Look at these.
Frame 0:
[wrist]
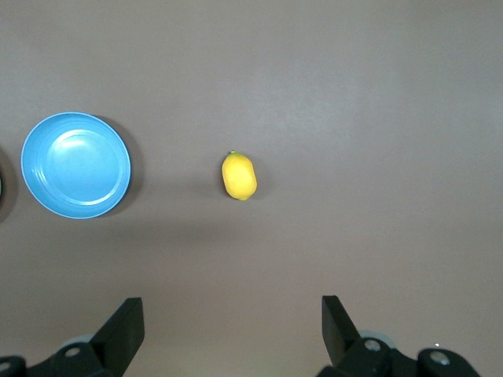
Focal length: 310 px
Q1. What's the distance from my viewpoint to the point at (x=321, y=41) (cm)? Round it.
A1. 56 cm.

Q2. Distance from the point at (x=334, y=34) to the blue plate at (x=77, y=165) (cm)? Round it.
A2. 54 cm.

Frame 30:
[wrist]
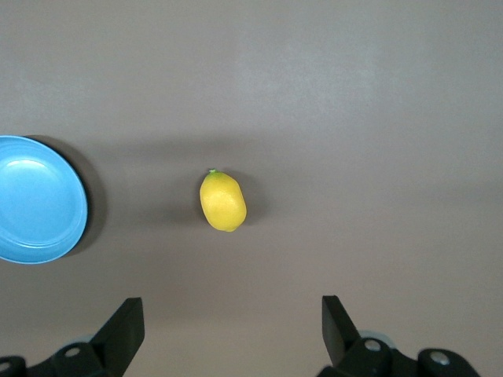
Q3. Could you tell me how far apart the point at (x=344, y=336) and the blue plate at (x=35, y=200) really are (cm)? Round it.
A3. 51 cm.

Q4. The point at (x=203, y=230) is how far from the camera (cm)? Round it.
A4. 48 cm.

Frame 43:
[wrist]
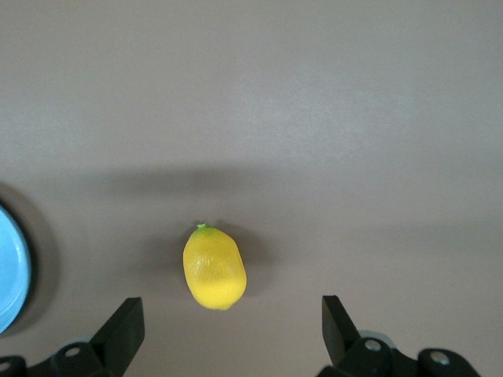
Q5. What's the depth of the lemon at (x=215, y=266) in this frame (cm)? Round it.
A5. 30 cm.

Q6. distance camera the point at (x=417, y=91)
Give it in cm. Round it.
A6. 33 cm.

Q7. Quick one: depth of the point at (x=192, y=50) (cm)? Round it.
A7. 32 cm.

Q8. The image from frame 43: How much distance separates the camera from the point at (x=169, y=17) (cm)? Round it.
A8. 32 cm.

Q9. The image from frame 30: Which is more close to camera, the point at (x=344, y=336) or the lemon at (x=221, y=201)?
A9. The point at (x=344, y=336).

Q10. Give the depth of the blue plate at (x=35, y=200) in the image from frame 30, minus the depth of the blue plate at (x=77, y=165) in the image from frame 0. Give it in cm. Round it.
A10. -11 cm.

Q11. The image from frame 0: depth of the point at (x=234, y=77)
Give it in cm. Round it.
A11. 57 cm.

